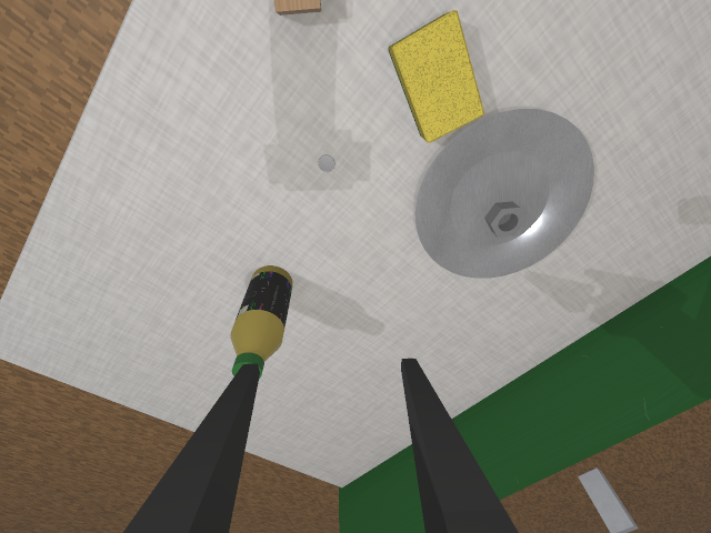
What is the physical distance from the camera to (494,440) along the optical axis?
1.904ft

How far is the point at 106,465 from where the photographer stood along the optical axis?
1859 mm

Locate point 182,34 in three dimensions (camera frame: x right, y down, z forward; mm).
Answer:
(-165, -222, 319)

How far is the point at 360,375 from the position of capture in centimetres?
58.8

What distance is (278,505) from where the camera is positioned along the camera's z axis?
2.21 metres

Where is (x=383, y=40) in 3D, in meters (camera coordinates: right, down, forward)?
(0.028, -0.224, 0.329)

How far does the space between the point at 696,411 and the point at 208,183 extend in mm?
2713

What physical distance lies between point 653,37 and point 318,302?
0.49 meters

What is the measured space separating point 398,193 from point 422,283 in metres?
0.14

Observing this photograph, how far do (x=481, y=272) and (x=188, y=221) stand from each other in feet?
1.30

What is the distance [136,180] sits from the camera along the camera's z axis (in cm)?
38.9

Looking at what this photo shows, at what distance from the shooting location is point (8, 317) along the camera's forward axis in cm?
48.3

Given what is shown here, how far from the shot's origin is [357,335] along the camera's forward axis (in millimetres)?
537

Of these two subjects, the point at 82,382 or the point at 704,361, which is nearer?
the point at 704,361

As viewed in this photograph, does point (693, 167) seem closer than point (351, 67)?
No

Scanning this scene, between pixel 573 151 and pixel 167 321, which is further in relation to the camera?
pixel 167 321

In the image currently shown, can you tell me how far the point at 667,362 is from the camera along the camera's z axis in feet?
1.50

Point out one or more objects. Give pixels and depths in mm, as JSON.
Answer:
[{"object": "sponge", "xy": [438, 77], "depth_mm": 318}, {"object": "plate", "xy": [498, 171], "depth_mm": 401}, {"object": "coin", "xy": [326, 163], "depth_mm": 388}, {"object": "bottle", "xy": [261, 317], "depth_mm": 370}, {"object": "nut", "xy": [510, 223], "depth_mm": 430}]
